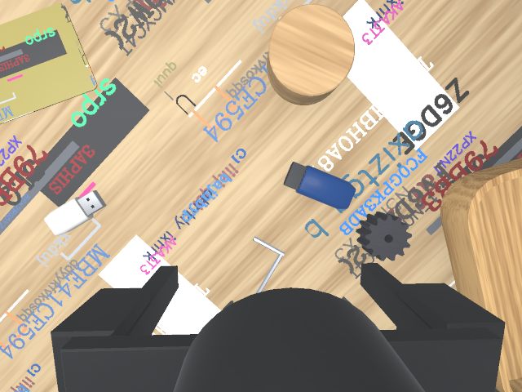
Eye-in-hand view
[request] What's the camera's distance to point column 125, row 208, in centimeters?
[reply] 17.0
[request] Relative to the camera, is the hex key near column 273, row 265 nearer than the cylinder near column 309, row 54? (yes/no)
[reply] no
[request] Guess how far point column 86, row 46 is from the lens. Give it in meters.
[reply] 0.158
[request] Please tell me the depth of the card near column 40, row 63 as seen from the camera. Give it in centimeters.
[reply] 15.8
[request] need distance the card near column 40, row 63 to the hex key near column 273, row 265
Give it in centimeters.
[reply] 19.8
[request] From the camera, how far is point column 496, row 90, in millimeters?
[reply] 167
